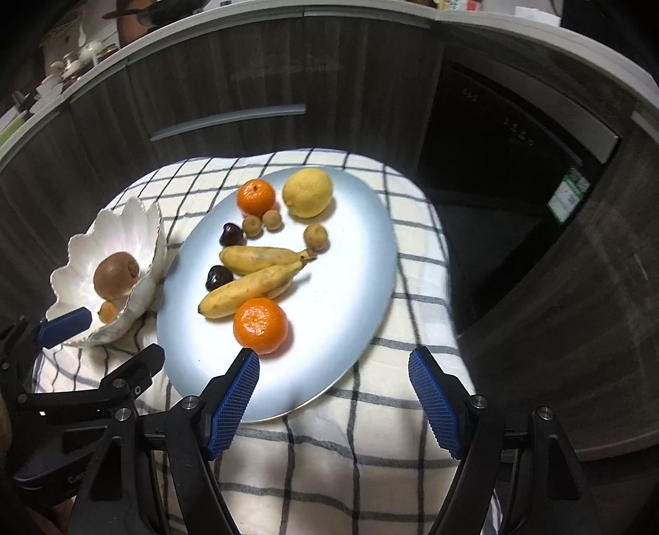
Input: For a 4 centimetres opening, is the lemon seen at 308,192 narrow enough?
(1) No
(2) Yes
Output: 1
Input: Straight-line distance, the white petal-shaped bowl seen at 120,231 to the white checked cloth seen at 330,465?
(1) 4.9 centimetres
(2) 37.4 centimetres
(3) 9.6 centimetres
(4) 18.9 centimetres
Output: 2
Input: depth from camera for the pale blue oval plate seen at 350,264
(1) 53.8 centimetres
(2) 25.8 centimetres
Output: 2
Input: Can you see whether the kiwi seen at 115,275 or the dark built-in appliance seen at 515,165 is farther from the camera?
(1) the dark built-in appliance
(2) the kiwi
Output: 1
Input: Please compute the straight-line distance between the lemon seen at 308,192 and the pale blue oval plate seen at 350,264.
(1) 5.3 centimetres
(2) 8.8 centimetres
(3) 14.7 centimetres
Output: 2
